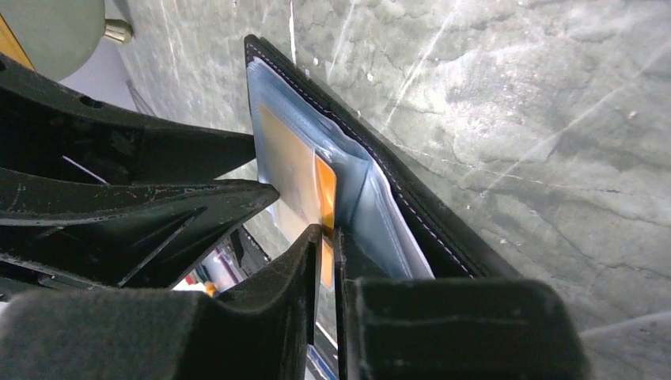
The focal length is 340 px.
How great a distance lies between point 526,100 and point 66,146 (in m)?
0.178

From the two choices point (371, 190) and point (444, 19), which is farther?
point (371, 190)

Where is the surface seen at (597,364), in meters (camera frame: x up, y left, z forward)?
(-0.044, -0.064, 0.085)

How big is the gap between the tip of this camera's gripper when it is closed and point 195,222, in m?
0.063

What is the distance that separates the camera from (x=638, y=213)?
0.064 metres

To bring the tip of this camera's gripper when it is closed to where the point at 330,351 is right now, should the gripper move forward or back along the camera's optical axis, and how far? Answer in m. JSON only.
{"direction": "forward", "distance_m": 0.123}

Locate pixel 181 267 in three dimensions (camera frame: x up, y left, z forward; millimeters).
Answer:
(-39, 79, 169)

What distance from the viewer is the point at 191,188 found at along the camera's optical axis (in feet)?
0.490

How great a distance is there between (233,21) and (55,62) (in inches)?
11.15

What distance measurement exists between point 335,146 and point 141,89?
50.1cm

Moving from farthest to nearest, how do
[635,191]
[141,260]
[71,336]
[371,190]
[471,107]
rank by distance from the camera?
[141,260] > [371,190] > [471,107] > [635,191] > [71,336]

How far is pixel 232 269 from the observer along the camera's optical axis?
468mm

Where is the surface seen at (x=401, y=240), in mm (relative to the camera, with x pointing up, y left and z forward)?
(-17, -20, 113)

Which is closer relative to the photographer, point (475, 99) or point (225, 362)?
point (225, 362)

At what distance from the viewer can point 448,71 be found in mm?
84

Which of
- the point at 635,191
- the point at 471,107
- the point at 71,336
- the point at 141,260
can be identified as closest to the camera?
the point at 71,336

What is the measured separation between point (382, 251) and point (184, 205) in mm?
88

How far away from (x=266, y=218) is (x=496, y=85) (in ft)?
0.702

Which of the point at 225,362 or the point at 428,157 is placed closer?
the point at 225,362

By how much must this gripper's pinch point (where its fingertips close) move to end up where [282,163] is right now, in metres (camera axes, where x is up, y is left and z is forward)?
(0.030, 0.021, 0.008)

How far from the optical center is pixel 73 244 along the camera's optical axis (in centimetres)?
13.4

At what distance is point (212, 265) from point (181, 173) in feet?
1.294

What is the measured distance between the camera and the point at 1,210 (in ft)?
0.337

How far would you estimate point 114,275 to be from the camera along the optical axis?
0.476 feet

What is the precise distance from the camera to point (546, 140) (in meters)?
0.072

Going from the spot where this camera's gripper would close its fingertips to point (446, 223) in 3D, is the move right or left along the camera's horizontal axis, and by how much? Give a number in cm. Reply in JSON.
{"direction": "right", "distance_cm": 3.8}

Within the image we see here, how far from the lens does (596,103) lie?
0.062 metres
